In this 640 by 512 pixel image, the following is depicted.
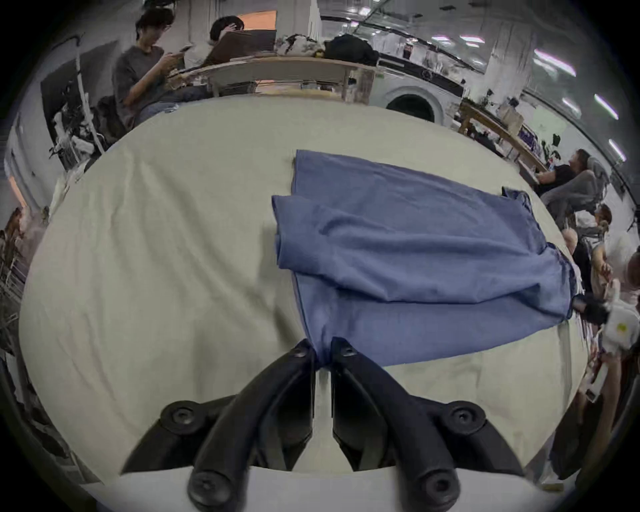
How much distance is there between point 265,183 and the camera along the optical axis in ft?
0.712

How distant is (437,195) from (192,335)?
13.68 inches

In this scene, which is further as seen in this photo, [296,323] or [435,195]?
[435,195]

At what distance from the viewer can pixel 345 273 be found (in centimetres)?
15.7

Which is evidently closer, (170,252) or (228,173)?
(170,252)

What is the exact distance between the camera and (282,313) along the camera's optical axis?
0.141 m

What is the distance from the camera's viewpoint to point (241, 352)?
12.2 centimetres

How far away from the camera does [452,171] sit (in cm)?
32.8

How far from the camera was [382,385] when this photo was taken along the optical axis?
6.8 cm

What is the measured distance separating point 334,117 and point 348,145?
187mm

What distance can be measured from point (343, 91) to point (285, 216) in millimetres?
1136

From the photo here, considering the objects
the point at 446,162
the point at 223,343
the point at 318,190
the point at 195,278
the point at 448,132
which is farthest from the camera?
the point at 448,132

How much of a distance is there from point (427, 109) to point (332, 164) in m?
1.176

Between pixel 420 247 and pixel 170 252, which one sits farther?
pixel 420 247

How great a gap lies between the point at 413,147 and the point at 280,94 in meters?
0.610

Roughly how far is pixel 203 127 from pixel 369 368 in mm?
530

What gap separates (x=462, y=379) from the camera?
123 mm

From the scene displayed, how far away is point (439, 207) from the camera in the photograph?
23.5 cm

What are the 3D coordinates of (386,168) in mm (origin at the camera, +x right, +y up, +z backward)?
(101, 136, -260)

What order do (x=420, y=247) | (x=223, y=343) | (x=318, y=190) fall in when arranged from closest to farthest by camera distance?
(x=223, y=343)
(x=420, y=247)
(x=318, y=190)

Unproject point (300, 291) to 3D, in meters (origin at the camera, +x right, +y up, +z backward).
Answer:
(-0.016, -0.027, -0.149)

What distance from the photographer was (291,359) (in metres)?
0.090

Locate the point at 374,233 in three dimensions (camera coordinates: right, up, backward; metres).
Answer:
(0.056, 0.024, -0.189)
